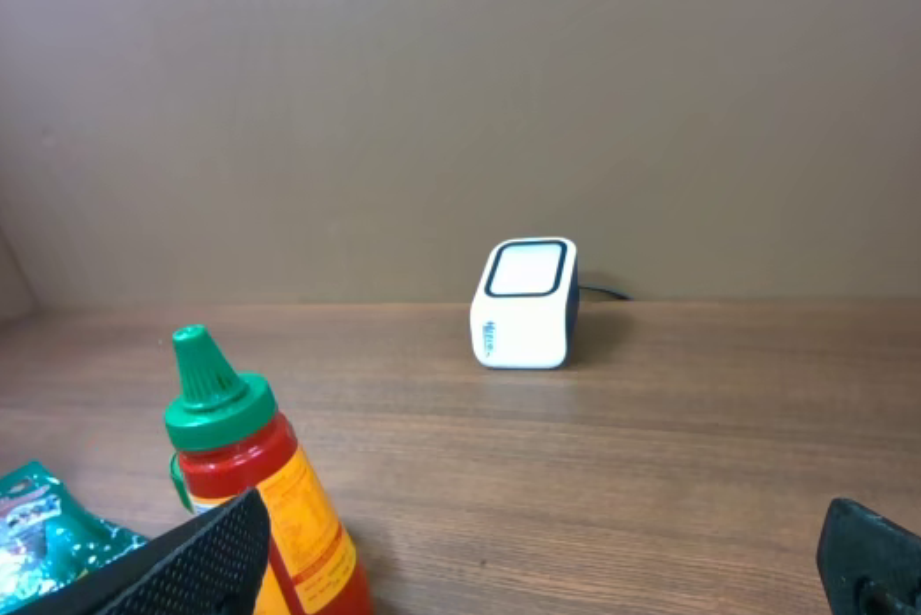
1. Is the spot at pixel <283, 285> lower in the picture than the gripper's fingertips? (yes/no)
no
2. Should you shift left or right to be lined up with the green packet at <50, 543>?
left
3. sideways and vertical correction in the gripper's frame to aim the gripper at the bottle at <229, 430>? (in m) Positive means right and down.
[-0.120, 0.058]
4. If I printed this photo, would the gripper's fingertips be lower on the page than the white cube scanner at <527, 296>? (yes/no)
yes
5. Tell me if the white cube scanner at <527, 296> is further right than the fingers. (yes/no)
no
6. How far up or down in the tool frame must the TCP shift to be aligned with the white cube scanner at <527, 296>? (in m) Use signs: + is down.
0.128
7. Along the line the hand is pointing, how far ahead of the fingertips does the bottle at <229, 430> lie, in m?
0.105
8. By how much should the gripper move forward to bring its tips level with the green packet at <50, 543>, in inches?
7.4
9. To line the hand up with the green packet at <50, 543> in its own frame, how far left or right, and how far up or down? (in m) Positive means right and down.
[-0.310, 0.206]
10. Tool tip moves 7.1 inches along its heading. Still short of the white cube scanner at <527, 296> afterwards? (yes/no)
yes
